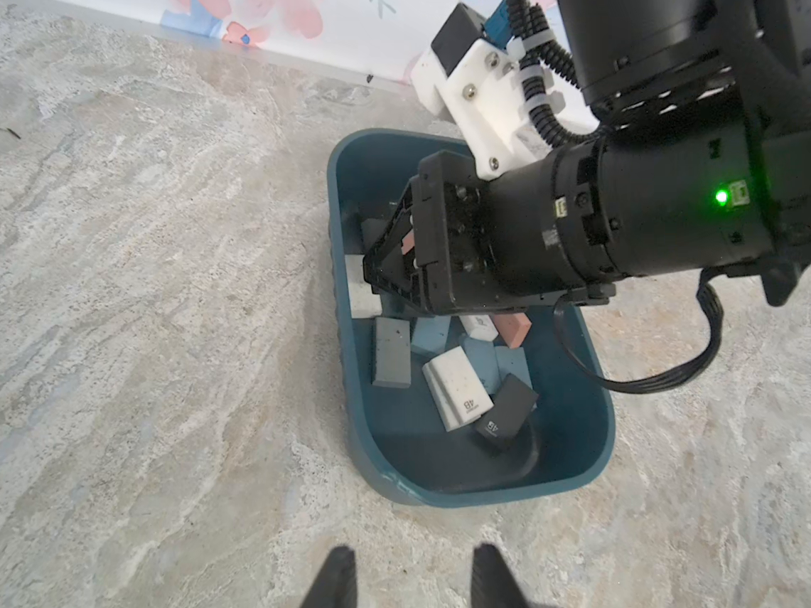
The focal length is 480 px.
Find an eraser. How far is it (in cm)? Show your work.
Location: (391, 330)
Endpoints: (391, 387), (393, 318)
Apparent size = √((393 - 391)² + (387 - 318)²) = 69 px
Real size ≈ 4.4 cm
Distance = focal length × real size / apparent size = 480 × 4.4 / 69 = 30.6 cm
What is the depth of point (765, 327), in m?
0.496
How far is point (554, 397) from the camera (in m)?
0.331
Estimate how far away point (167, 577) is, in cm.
23.5
